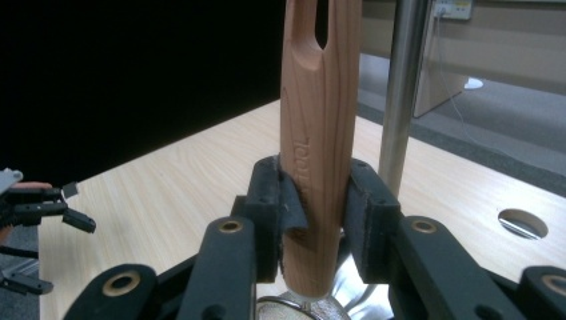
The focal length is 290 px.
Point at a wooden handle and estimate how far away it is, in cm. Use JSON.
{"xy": [319, 75], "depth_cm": 7.8}
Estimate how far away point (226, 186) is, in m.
0.473
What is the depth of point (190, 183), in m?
0.488
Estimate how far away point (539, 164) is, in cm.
140.4
